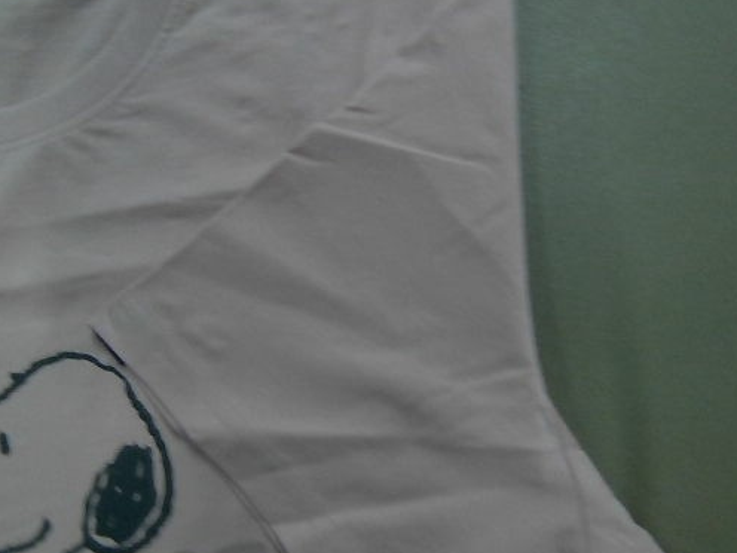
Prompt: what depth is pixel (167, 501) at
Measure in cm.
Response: 25.0 centimeters

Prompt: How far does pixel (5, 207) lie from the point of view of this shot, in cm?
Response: 27.4 centimeters

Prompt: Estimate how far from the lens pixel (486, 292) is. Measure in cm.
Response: 25.3 centimeters

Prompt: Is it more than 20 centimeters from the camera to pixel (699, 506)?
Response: yes

